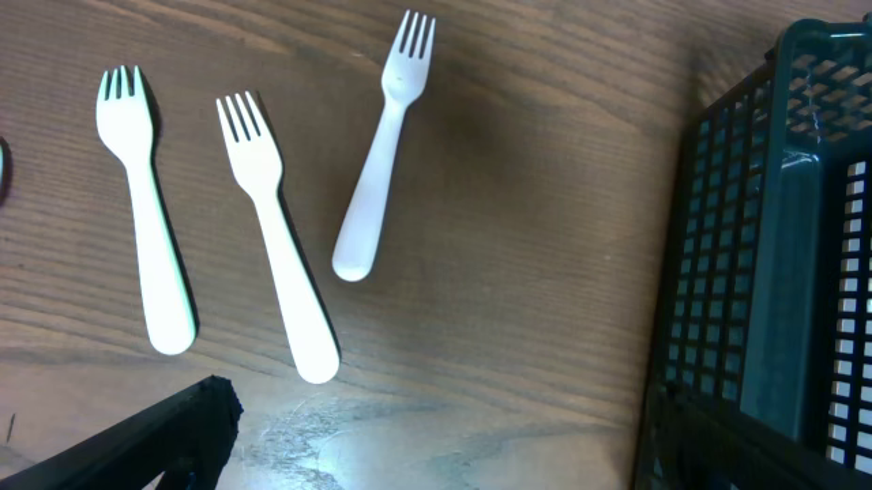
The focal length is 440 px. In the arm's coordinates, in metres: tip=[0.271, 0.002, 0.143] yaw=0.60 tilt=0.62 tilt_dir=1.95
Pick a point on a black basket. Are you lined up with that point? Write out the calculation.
Black basket: at (760, 340)
Going straight down, the gripper lands at: (395, 345)
Offset right in the picture: about 0.150 m
Offset up in the picture: about 0.008 m
Picture right, in the arm's axes = (cos(yaw), sin(yaw)) = (cos(0.60), sin(0.60)) = (0.825, 0.565)
Picture up, in the arm's axes = (-sin(yaw), cos(yaw)) = (-0.565, 0.825)
Move = offset right * picture right + offset up * picture up = 0.150 * (0.825, 0.565) + 0.008 * (-0.565, 0.825) = (0.119, 0.091) m
New position = tip + move = (0.271, 0.002) + (0.119, 0.091) = (0.390, 0.093) m
Length of the move = sqrt(0.119^2 + 0.091^2) = 0.150 m
Lined up (within 0.02 m)? 0.150 >= 0.02, so no
